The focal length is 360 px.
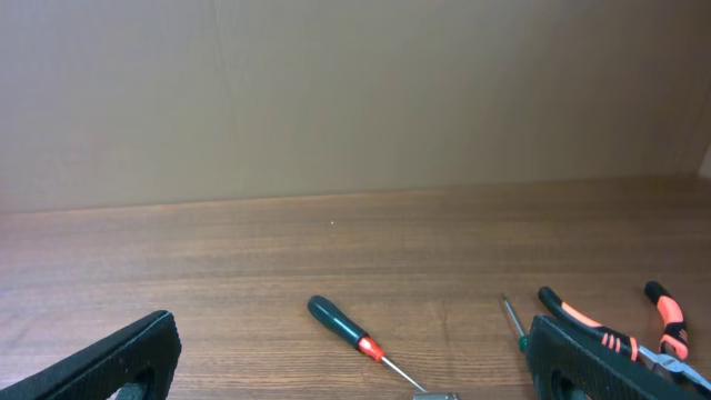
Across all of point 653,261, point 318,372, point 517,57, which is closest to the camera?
point 318,372

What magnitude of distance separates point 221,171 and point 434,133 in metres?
0.373

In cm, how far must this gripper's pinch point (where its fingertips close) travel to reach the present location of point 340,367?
24.2

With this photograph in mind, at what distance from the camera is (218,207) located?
631 millimetres

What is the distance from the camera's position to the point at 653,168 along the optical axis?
23.91 inches

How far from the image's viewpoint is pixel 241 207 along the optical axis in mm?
623

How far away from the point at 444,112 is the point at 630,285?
13.29 inches

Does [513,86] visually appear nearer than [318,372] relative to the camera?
No

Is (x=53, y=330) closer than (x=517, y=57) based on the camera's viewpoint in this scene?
Yes

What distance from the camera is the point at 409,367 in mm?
305

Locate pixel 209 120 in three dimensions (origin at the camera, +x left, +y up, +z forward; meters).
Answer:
(0.236, 0.129, 0.594)

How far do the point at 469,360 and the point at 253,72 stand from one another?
488mm

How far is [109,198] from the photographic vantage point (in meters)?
0.664

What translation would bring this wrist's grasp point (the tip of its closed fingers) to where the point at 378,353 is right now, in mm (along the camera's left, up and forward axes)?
(-22, -98, 213)

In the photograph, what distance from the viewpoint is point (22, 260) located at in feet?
1.688

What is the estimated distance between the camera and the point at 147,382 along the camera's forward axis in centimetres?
8.2

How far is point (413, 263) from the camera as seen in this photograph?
0.438 metres

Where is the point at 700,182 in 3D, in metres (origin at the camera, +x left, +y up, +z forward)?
(-0.563, 0.026, 0.577)

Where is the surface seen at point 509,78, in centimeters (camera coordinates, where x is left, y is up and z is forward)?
(-24.2, 18.5, 55.1)

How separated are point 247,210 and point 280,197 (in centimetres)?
6.9

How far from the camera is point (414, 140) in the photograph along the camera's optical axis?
1.964 feet

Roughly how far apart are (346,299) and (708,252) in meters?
0.421

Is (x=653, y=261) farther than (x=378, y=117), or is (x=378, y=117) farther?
(x=378, y=117)

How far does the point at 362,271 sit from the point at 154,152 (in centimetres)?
43.6

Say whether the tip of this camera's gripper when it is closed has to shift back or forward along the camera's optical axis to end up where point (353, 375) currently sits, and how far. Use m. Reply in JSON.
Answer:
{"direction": "forward", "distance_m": 0.207}

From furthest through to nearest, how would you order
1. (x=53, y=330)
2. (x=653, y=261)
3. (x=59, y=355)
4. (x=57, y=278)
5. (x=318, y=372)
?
1. (x=57, y=278)
2. (x=653, y=261)
3. (x=53, y=330)
4. (x=59, y=355)
5. (x=318, y=372)

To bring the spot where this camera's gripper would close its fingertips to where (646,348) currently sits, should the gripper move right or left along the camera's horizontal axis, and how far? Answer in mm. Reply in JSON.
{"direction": "right", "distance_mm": 237}
